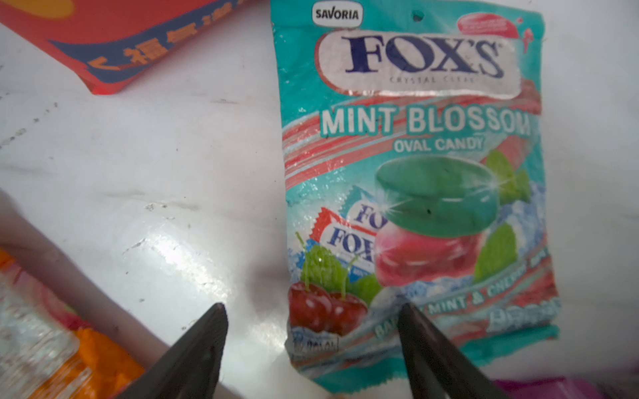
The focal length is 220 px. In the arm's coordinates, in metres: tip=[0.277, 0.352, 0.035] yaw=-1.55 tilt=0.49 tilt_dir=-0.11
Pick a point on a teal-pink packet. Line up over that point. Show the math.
Teal-pink packet: pixel (414, 189)
Going straight down, the gripper lands at: (313, 318)
Gap right in the image ≈ 0.039 m
Gap up in the image ≈ 0.051 m
Image right, in the arm's axes = (cos(yaw), sin(yaw)) = (cos(-1.55), sin(-1.55)) = (0.021, -1.000)
Image up, in the arm's axes = (-sin(yaw), cos(yaw)) = (1.000, 0.021)
Move = gap right × image right + gap up × image up = 0.039 × (0.021, -1.000) + 0.051 × (1.000, 0.021) = (0.052, -0.038) m
Target = tip + move = (0.277, 0.352) + (0.052, -0.038) = (0.329, 0.314) m
Distance to move = √(0.052² + (-0.038)²) = 0.064 m
Lined up already (within 0.02 m)? 0.064 ≥ 0.02, so no
